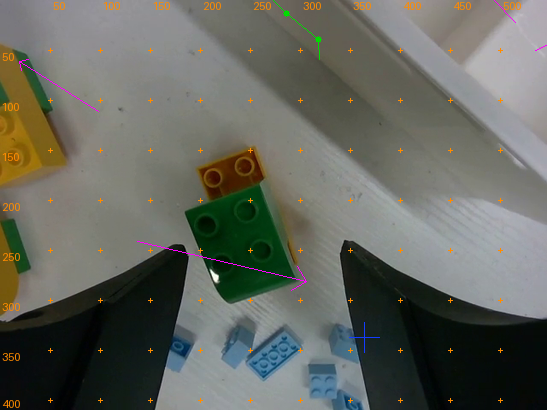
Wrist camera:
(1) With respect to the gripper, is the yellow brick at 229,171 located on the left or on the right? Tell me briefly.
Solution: Compared with the jaws, the yellow brick at 229,171 is off to the left.
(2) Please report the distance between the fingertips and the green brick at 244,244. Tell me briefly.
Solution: The Euclidean distance from the gripper fingertips to the green brick at 244,244 is 0.9 in.
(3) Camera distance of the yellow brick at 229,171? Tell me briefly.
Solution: Relative to the camera, the yellow brick at 229,171 sits at a depth of 6.5 in.
